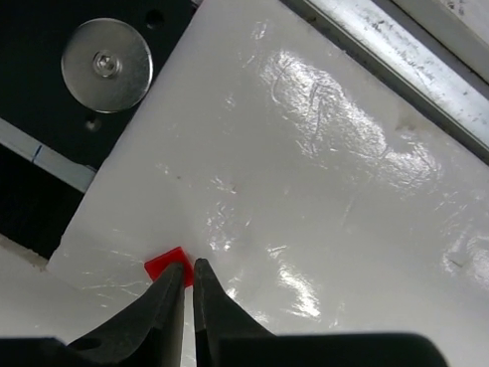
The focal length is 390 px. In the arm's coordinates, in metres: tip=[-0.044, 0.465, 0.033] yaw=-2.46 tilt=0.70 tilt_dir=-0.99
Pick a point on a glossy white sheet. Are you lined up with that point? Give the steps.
Glossy white sheet: at (337, 214)
Going straight down, the gripper lands at: (188, 261)
Error right in the image ≈ 0.060 m
Error up in the image ≈ 0.018 m
Image right, in the arm's axes = (cos(yaw), sin(yaw)) = (cos(-2.46), sin(-2.46)) = (-0.777, -0.630)
Image up, in the arm's axes = (-sin(yaw), cos(yaw)) = (0.630, -0.777)
Move = error right * image right + error up * image up = 0.060 * (-0.777, -0.630) + 0.018 * (0.630, -0.777) = (-0.035, -0.052) m
Target = tip + move = (-0.044, 0.465) + (-0.035, -0.052) = (-0.079, 0.413) m
Length of the move = sqrt((-0.035)^2 + (-0.052)^2) = 0.063 m
Lined up (within 0.02 m)? 0.063 >= 0.02, so no
